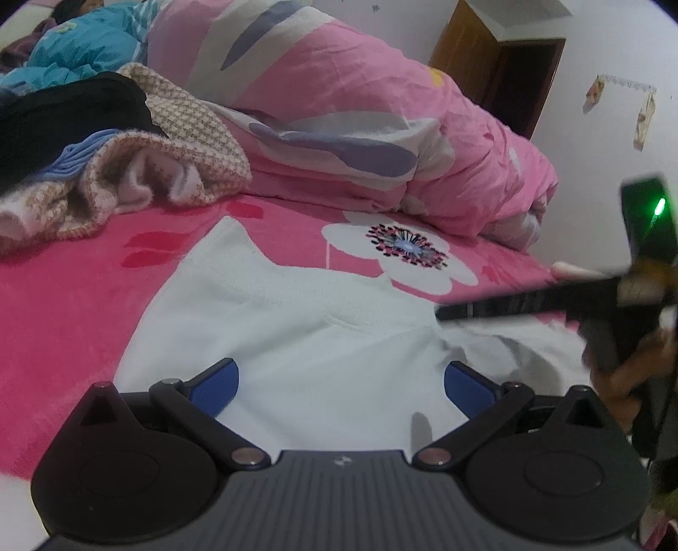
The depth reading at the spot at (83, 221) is 19.6 cm.
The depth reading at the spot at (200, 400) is 9.9 cm.
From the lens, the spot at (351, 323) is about 20.7 cm away.
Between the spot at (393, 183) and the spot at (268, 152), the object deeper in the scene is the spot at (393, 183).
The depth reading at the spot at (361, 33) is 36.5 cm.
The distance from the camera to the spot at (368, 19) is 182.0 cm.
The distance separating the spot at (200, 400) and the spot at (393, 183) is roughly 45.0 cm.
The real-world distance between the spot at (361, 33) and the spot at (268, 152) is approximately 24.6 cm.
